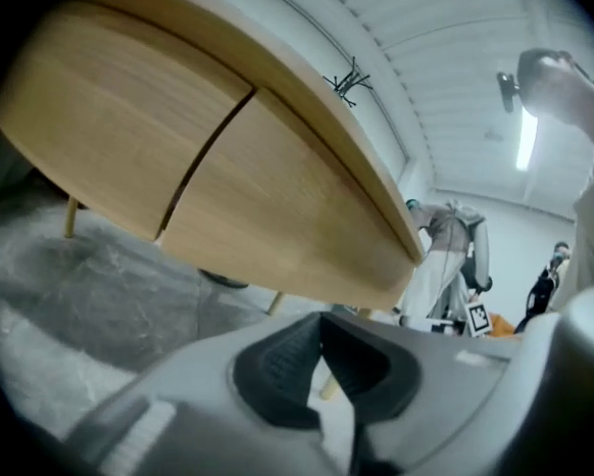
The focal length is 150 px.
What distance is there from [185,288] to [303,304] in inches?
25.90

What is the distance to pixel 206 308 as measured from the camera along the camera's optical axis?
464 mm

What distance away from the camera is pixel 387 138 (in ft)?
5.911

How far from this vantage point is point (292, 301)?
882 mm

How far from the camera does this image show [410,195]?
2114 mm

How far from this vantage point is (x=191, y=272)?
0.606 metres

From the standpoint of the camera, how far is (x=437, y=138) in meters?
1.626

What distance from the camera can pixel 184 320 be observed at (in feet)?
1.179

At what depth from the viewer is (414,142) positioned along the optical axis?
70.02 inches

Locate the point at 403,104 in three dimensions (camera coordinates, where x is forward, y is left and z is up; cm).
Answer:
(142.6, -144.0, 189.6)

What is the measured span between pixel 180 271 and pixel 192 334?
0.320m

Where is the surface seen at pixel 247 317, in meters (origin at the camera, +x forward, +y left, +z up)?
(0.539, 0.190, -0.295)

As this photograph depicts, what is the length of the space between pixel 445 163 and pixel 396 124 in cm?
130.5

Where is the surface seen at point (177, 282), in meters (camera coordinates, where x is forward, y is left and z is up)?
(0.486, 0.436, -0.160)

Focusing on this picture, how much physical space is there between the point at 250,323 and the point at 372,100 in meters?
2.639

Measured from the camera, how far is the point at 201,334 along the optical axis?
35.3cm
